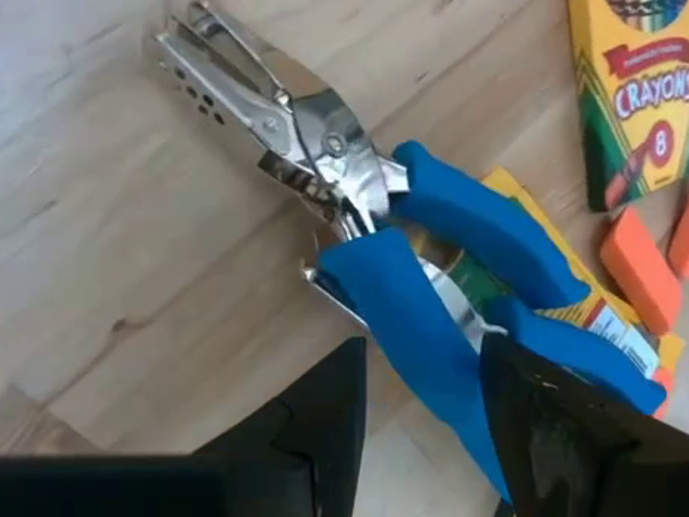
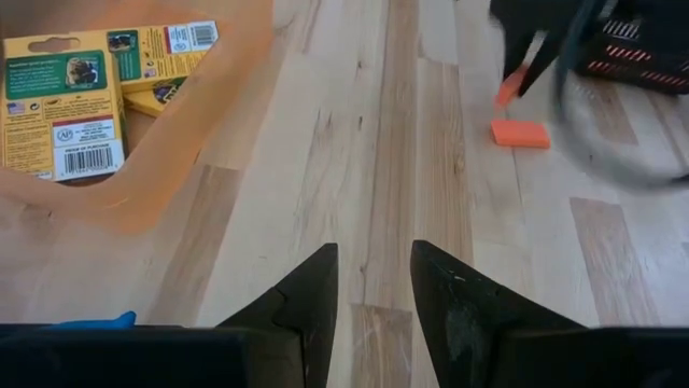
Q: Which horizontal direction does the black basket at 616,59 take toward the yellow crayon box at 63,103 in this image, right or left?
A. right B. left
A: B
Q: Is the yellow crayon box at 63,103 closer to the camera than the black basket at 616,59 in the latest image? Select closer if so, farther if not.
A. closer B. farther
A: A
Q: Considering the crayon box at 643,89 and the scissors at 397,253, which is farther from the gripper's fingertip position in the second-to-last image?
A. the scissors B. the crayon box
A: B
